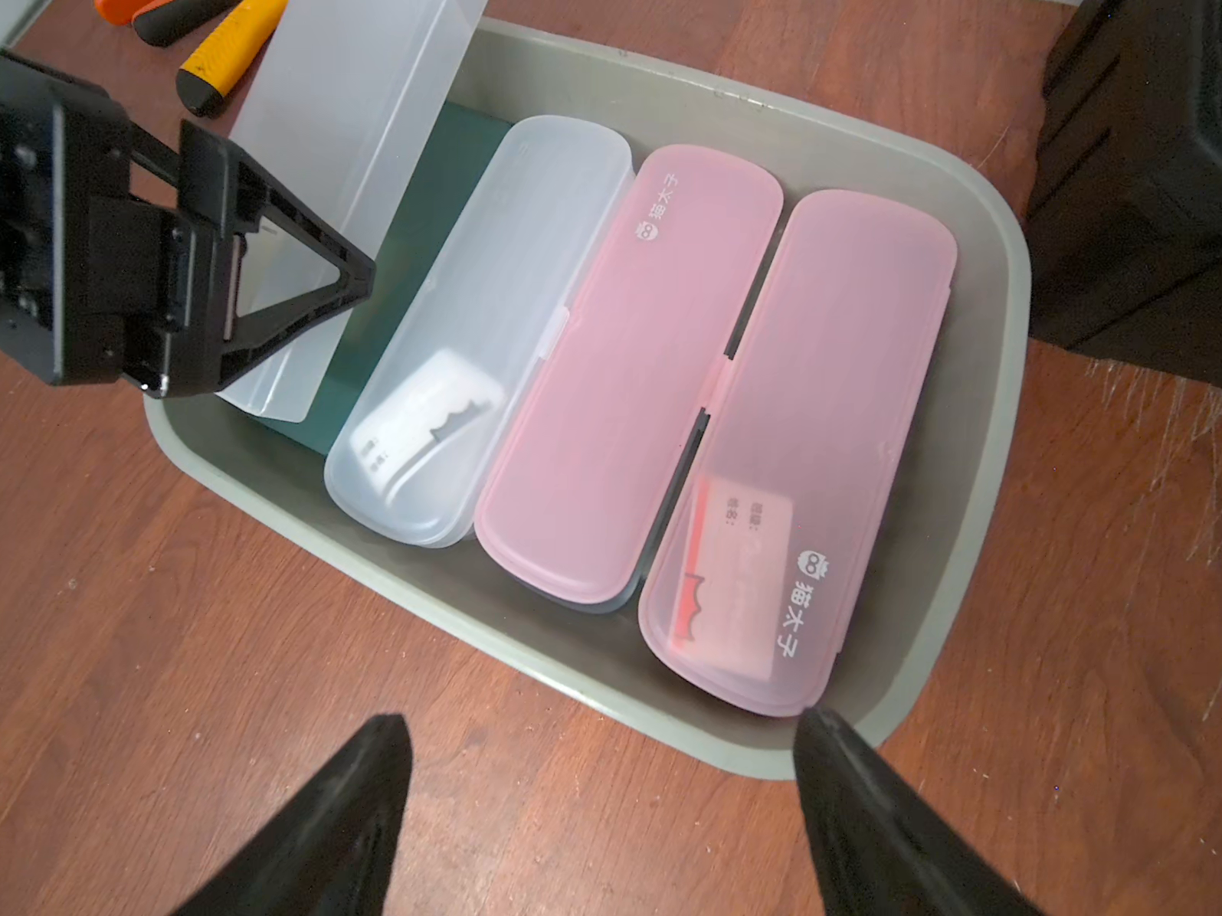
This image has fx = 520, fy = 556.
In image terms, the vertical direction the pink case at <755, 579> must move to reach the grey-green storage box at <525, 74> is up.
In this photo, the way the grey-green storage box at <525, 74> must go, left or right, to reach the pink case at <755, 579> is right.
